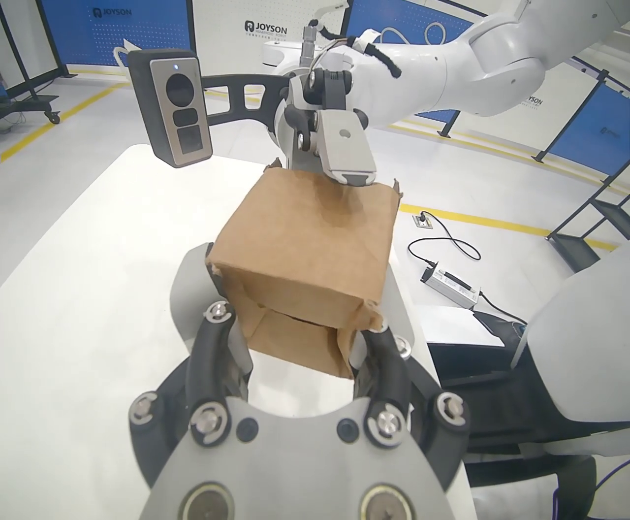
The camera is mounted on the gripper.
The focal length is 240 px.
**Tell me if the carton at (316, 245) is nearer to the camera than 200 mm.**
yes

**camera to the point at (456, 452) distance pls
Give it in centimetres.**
approx. 6.2 cm

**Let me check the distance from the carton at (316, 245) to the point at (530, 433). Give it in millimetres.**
approx. 756 mm

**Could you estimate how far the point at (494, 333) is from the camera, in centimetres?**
approx. 67.6 cm

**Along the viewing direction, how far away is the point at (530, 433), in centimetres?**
approx. 48.5 cm

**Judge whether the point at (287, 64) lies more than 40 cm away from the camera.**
no

